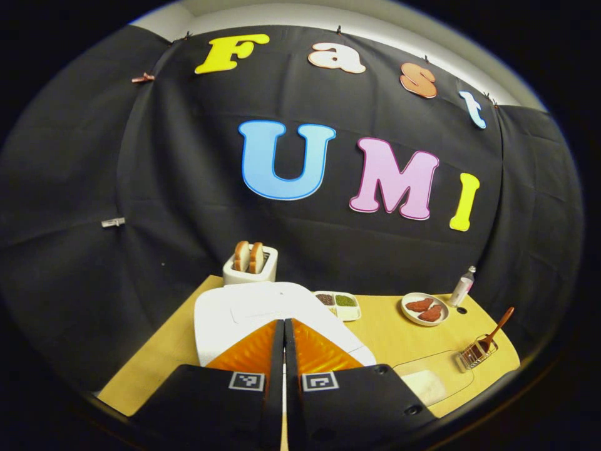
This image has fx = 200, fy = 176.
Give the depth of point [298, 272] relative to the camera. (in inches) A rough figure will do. The depth of point [298, 272] is 29 in.
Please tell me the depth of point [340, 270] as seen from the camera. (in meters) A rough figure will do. In camera coordinates, point [340, 270] has a depth of 0.73 m.
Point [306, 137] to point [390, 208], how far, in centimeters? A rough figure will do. Straight-line distance, point [306, 137] to point [390, 208]: 40 cm.
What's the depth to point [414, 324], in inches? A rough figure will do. Measured from the camera, point [414, 324] is 20 in away.
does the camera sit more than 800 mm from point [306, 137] no
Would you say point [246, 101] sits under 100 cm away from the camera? yes
